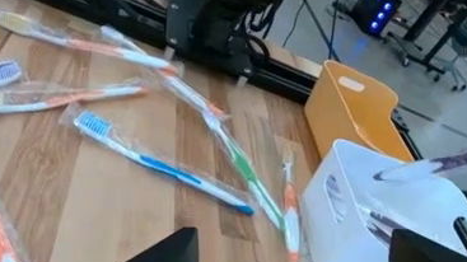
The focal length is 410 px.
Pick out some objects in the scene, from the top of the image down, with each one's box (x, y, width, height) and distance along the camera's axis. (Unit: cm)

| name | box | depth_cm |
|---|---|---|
| yellow plastic object | [304, 61, 110, 101] | 64.4 |
| blue toothbrush | [74, 111, 180, 104] | 37.2 |
| green toothbrush | [202, 112, 82, 118] | 44.5 |

